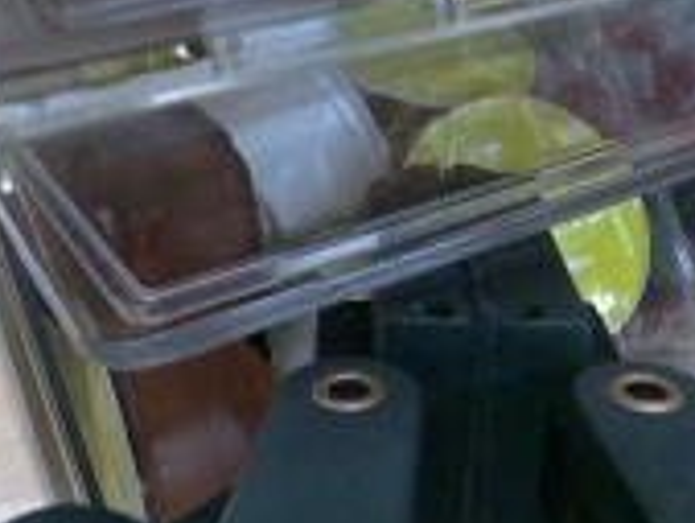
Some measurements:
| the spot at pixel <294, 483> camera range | 6.7 centimetres |
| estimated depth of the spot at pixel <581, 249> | 17.8 centimetres |
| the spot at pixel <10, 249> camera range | 13.4 centimetres |
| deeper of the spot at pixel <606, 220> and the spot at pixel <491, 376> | the spot at pixel <606, 220> |
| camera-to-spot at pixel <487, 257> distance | 10.6 centimetres |
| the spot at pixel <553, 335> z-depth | 8.9 centimetres |
